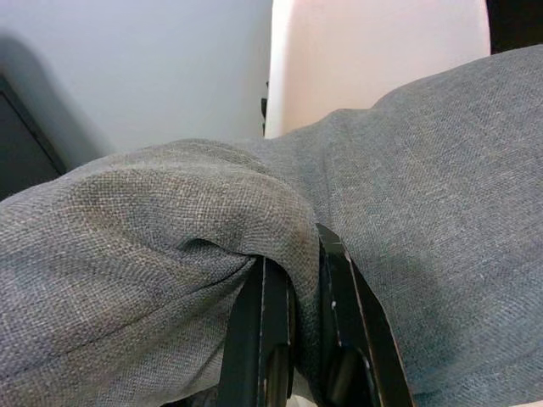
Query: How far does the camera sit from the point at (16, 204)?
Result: About 8 cm.
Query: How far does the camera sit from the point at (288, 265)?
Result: About 8 cm.
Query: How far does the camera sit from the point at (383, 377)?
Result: About 6 cm.
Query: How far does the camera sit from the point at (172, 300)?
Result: About 8 cm.
